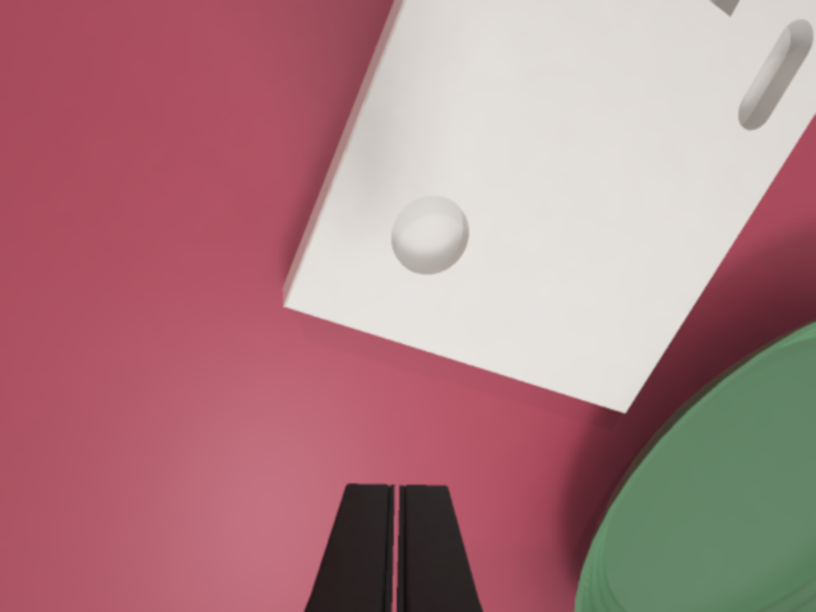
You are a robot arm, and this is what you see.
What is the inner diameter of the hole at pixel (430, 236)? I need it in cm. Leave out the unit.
2
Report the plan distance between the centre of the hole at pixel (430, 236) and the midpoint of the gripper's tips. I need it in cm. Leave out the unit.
4
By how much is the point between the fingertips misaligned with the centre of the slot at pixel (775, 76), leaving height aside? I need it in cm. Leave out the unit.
13
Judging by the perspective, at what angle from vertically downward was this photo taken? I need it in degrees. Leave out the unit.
26
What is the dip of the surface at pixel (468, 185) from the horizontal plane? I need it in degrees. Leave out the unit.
0
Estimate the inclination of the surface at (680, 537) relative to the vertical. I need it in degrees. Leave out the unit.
90
